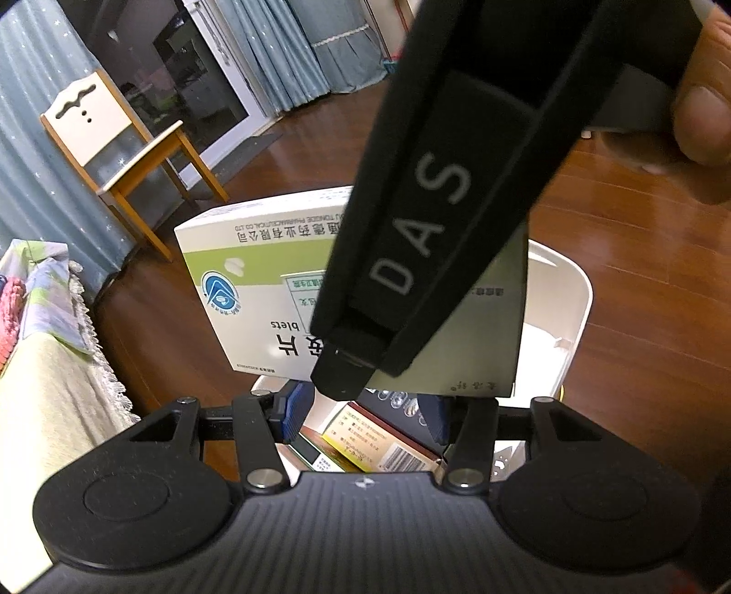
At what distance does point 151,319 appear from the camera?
3.308 feet

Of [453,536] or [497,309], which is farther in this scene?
[497,309]

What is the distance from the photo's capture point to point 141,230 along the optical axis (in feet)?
3.55

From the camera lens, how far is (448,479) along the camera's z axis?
61 millimetres

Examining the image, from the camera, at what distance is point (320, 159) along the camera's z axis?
131.5 centimetres

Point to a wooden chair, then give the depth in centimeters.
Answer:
(119, 137), 118.5 centimeters

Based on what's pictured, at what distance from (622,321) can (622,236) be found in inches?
9.11

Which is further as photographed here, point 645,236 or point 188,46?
point 188,46

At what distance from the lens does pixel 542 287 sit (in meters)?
0.31

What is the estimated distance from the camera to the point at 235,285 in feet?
0.37

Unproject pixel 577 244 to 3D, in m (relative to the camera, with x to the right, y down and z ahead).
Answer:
(0.447, -0.113, 0.629)

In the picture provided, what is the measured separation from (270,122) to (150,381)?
1.80 metres

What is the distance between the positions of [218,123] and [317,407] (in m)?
2.08

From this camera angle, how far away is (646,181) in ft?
2.16

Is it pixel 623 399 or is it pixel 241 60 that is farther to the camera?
pixel 241 60

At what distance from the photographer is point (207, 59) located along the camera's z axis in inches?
60.94

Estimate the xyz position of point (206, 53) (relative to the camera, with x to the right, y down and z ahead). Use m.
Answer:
(-0.981, -1.480, 1.522)

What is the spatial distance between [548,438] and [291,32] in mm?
2183
